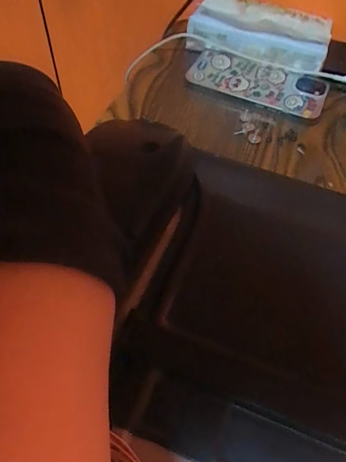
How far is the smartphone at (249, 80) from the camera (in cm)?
35.4
